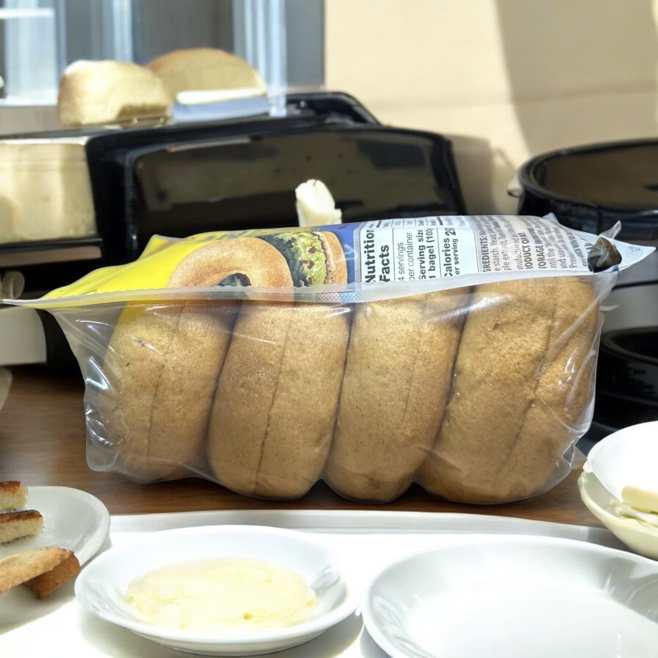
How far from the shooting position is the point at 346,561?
46 cm

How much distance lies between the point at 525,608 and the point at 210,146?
0.50m

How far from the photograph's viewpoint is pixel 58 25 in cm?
109

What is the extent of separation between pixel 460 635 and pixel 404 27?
90 cm

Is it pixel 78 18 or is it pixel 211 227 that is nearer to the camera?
pixel 211 227

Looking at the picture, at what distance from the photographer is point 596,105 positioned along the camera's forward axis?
3.59ft

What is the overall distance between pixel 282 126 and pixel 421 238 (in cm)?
32

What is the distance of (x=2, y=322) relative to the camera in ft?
2.23

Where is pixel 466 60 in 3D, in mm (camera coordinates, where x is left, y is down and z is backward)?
(-183, -357, -1104)

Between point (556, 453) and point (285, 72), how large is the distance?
83 cm

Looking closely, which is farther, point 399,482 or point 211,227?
point 211,227

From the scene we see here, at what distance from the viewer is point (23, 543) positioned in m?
0.45

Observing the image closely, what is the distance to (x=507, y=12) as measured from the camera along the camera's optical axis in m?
1.08

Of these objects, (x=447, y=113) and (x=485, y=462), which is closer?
(x=485, y=462)

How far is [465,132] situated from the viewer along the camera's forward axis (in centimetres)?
112

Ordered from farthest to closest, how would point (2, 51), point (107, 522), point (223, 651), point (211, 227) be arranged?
1. point (2, 51)
2. point (211, 227)
3. point (107, 522)
4. point (223, 651)

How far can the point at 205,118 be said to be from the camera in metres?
0.85

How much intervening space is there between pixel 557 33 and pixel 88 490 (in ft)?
2.80

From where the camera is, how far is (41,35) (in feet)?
3.51

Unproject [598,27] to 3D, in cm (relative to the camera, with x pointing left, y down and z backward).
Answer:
(-35, -39, -108)

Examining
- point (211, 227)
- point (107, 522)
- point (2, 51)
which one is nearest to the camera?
point (107, 522)

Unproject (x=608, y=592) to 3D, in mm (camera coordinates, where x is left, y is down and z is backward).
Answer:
(-140, 132, -416)

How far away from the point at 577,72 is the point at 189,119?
0.54 m
